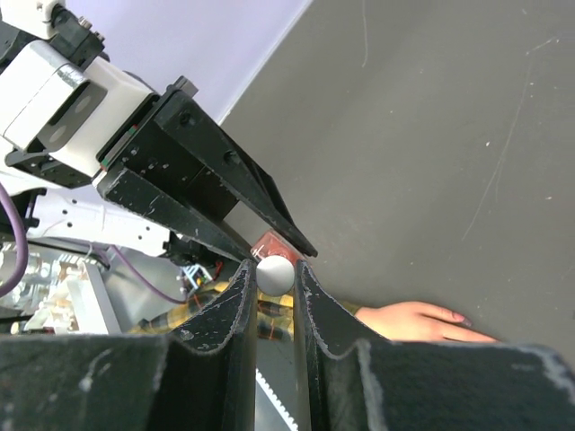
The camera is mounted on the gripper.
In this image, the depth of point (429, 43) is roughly 0.623 m.
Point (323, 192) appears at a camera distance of 0.646 m.
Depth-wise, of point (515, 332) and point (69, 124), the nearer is point (69, 124).
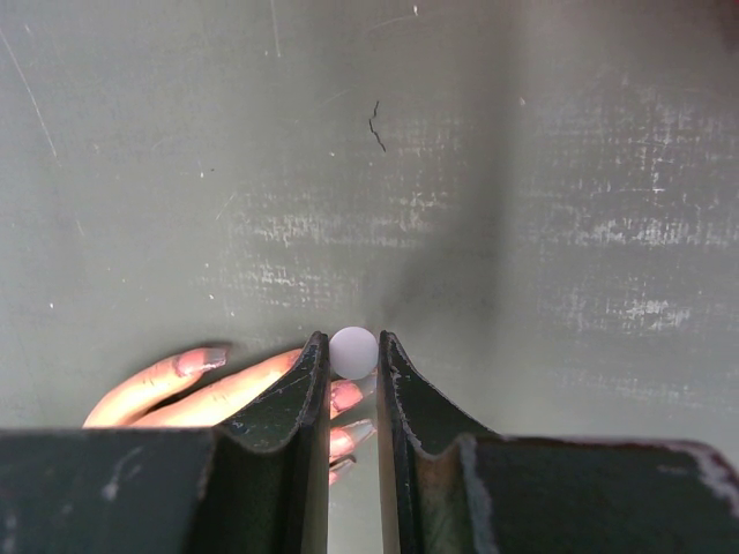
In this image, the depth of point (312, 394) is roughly 0.094 m.
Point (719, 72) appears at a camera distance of 0.119 m.
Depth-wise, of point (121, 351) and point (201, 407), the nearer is point (201, 407).
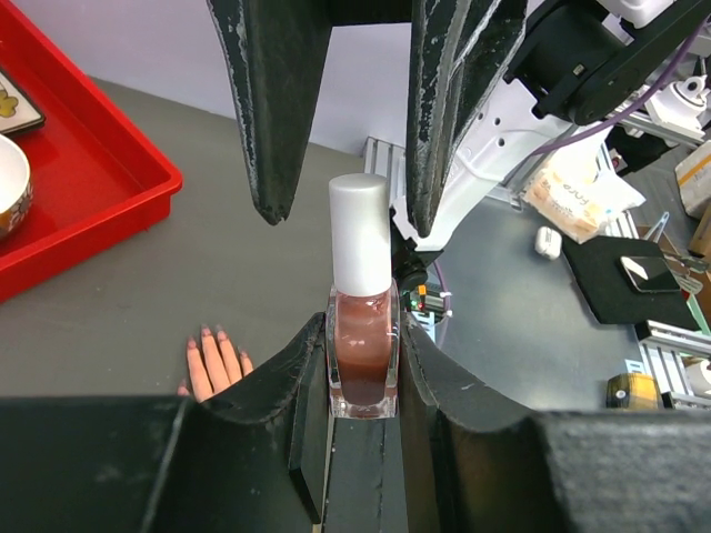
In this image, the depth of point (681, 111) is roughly 1.155 m.
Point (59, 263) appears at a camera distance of 0.484 m.
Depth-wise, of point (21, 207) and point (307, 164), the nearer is point (21, 207).
